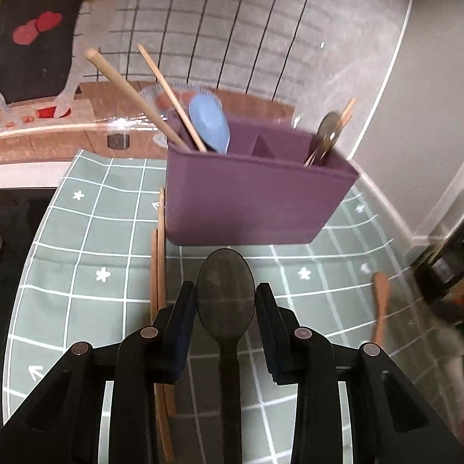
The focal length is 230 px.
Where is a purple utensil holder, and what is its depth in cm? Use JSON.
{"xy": [254, 194], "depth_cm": 19.4}
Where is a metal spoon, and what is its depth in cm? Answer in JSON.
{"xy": [329, 133], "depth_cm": 23.0}
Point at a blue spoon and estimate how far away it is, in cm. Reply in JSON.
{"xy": [210, 123], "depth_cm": 20.0}
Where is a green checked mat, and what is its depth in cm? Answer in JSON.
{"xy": [84, 259], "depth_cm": 18.8}
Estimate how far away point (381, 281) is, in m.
0.249
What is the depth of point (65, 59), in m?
0.189
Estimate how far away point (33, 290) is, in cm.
14.5
